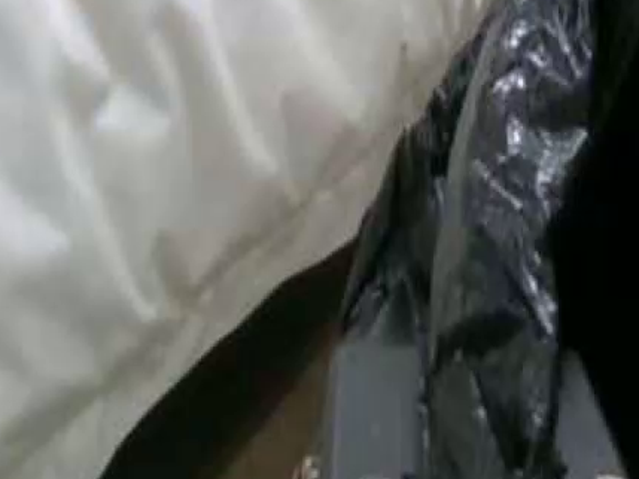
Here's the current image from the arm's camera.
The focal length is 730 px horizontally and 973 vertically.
Q1. Is distance camera to the point at (362, 365) smaller than 6 cm? (Y/N)
A1. N.

Q2. In this picture, how far from the camera is the point at (39, 272)? (Unit: cm)
A2. 32.2

Q3. The point at (492, 378) — depth? (Unit: cm)
A3. 9.5

